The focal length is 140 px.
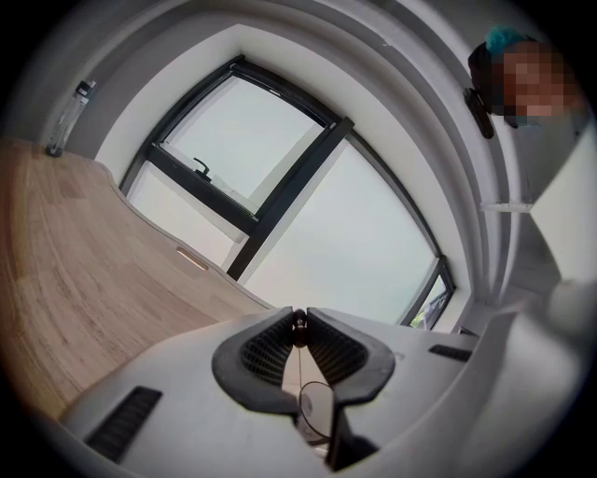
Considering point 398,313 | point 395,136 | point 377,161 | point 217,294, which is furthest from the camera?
point 398,313

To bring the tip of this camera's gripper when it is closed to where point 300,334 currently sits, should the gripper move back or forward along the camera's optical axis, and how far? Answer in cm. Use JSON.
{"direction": "back", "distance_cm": 2.0}

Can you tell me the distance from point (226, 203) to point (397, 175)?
1181 mm

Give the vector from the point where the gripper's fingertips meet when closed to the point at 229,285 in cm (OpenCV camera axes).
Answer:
(-21.6, 8.8, 28.0)

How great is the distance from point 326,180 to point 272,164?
34.9 cm

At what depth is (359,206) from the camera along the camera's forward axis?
3.012ft

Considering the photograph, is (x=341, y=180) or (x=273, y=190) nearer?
(x=273, y=190)

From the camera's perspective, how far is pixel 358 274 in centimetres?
98.3

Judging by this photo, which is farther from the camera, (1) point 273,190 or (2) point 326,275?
(2) point 326,275

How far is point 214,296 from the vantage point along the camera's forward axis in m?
0.300

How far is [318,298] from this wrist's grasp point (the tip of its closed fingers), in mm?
914

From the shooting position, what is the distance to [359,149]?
0.856 metres

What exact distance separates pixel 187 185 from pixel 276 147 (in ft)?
1.829

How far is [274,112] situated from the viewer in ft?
2.338

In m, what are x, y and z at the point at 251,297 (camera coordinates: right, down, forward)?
(-0.146, 0.185, 0.412)

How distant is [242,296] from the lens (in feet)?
1.260

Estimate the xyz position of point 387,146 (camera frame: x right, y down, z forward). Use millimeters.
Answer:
(582, -602, 726)

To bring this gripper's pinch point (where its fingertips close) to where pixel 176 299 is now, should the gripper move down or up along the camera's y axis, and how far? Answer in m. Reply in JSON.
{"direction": "down", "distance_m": 0.064}

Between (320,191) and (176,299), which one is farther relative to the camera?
(320,191)

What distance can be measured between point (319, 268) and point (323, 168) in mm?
646

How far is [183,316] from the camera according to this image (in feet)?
0.625

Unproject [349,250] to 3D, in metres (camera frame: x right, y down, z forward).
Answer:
(0.356, 0.083, 0.940)

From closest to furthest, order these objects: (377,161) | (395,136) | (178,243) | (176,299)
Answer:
1. (176,299)
2. (178,243)
3. (395,136)
4. (377,161)

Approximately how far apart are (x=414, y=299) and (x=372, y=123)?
1657mm

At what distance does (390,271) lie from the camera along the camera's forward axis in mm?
1053

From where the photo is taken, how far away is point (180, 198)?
660 mm

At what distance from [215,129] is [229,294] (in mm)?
938
